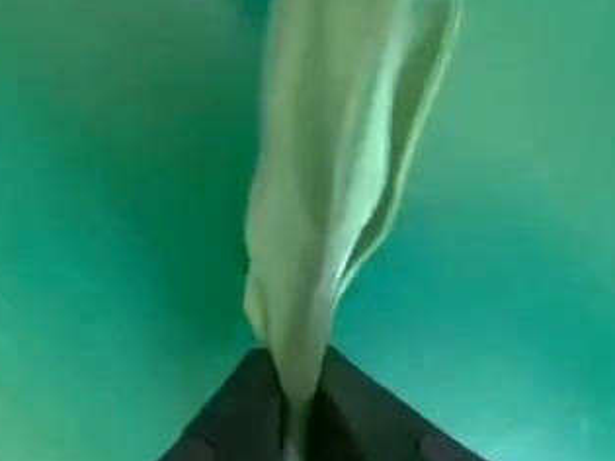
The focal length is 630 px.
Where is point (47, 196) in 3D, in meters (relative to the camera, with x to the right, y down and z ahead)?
(-0.048, -0.006, 0.113)

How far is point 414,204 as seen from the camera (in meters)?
0.120

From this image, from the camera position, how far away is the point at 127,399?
0.410 ft

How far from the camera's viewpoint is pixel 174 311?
12.1 centimetres

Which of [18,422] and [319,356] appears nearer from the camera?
[319,356]

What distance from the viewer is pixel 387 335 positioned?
0.126 metres

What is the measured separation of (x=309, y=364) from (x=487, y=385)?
0.055 metres

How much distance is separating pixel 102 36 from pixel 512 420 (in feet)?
0.358

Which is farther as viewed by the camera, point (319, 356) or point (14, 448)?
point (14, 448)

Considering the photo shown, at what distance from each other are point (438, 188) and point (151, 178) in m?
0.053

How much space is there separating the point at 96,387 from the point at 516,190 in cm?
9.0

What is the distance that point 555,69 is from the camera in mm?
117

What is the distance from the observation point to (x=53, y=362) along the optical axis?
4.79 inches

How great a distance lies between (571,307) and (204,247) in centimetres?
7.2

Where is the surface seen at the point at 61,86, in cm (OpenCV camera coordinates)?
(-4.4, -2.5, 10.9)

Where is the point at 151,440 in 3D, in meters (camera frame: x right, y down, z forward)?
(-0.033, 0.044, 0.127)

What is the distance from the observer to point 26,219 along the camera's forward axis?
11.4 cm

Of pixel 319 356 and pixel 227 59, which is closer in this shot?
pixel 319 356

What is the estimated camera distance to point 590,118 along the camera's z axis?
4.72 inches

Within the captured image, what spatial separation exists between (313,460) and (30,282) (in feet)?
0.215

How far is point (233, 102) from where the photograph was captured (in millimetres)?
113
